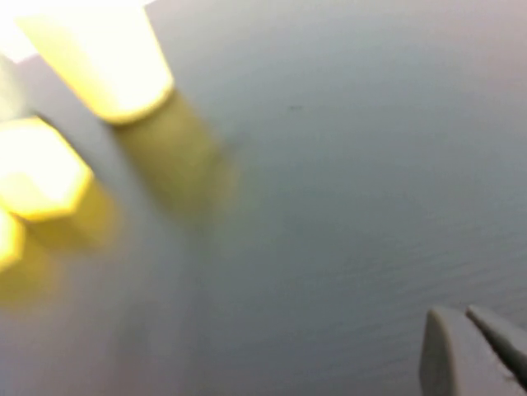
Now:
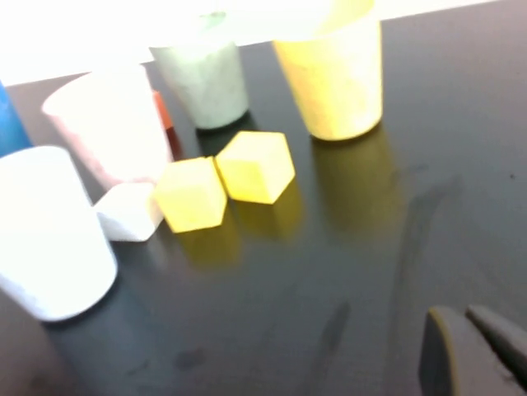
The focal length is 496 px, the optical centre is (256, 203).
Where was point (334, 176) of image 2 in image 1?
[137, 161]
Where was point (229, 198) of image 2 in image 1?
[26, 223]
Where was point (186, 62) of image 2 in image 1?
out of view
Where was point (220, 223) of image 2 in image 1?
[14, 254]
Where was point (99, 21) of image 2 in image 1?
out of view
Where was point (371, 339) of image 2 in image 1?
[177, 330]
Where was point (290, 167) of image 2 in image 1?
[82, 166]
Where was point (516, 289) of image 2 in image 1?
[318, 218]
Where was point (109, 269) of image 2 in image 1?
out of view
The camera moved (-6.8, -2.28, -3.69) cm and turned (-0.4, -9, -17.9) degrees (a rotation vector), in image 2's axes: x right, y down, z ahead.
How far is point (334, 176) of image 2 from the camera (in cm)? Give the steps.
In image 1: (137, 161)
Lens distortion: small
Without the rotation = (137, 161) rotated by (0.4, 9, 17.9) degrees = (234, 137)
Disparity in x = 234 - 334 = -100 px
Pixels from centre = 234 - 256 = -22 px
Depth = (focal length * move right - pixels from centre * move ahead) / disparity = (496 * (-6.8) - (-22) * (-3.69)) / (-100) = (-3372.8 - 81.18) / (-100) = -3453.98 / (-100) = 34.5 cm
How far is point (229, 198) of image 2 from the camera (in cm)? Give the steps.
In image 1: (26, 223)
Lens distortion: small
Without the rotation = (26, 223) rotated by (0.4, 9, 17.9) degrees = (119, 163)
Disparity in x = 119 - 229 = -110 px
Pixels from centre = 119 - 256 = -137 px
Depth = (focal length * move right - pixels from centre * move ahead) / disparity = (496 * (-6.8) - (-137) * (-3.69)) / (-110) = (-3372.8 - 505.53) / (-110) = -3878.33 / (-110) = 35.3 cm
